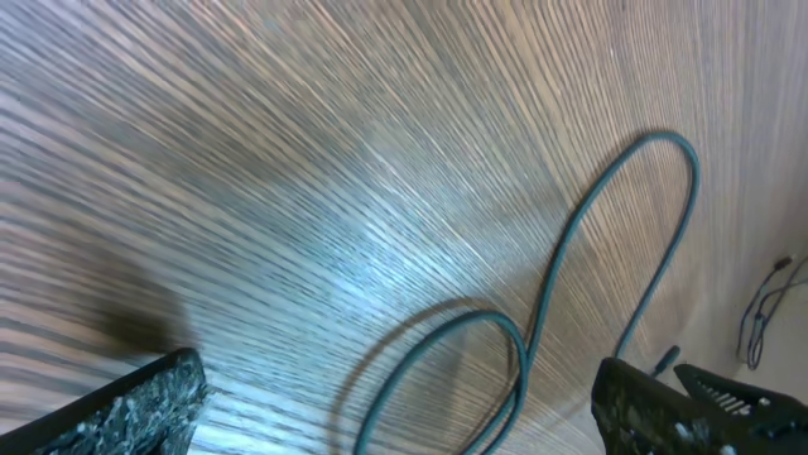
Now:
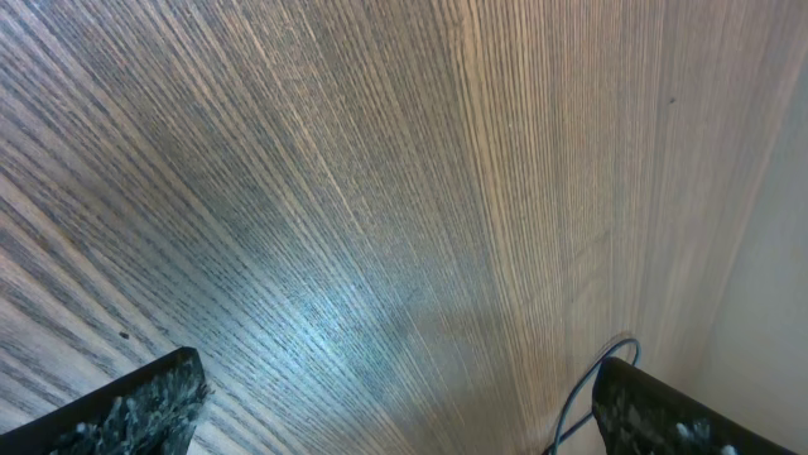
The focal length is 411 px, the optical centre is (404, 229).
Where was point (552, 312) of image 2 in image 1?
[587, 32]
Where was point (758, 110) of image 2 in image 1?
out of view
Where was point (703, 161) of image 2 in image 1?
out of view
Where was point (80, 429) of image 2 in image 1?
on the gripper
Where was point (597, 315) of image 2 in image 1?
[675, 49]
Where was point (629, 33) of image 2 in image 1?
out of view
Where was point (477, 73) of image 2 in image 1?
out of view
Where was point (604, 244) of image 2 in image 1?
out of view
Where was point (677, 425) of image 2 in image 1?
on the gripper
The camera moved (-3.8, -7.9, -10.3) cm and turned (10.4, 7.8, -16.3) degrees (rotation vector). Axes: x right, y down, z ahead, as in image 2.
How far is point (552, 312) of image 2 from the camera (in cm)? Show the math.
Same point in image 1: (587, 32)
Lens distortion: small
With the camera's turn undone = (587, 32) rotated by (-10.4, -7.8, 16.3) degrees = (548, 168)
Shift in y = 168 - 312 = -144 px
Pixels from centre = 168 - 229 = -61 px
Depth = (focal length * move down - pixels from centre * move ahead) / shift = (411 * (-7.9) - (-61) * (-10.3)) / (-144) = (-3246.9 - 628.3) / (-144) = -3875.2 / (-144) = 26.9 cm
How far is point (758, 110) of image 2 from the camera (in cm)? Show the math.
Same point in image 1: out of view, so can't triangulate
Estimated depth: about 34.2 cm
